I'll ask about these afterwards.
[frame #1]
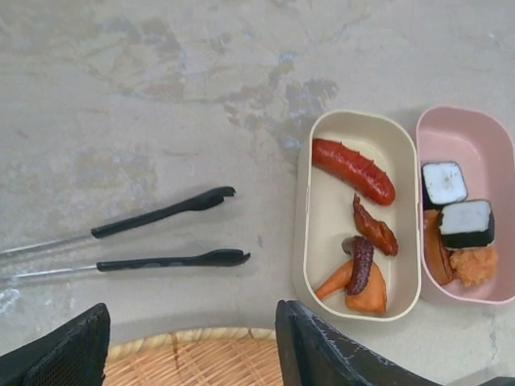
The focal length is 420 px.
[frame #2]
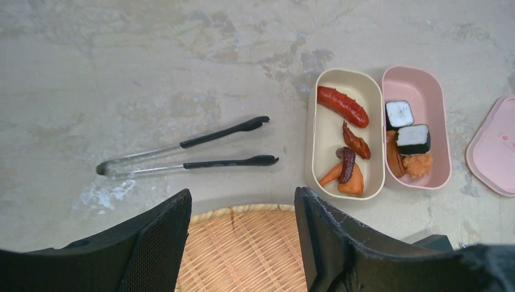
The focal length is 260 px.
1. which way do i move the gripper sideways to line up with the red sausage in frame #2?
right
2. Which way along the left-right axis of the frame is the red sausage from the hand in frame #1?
right
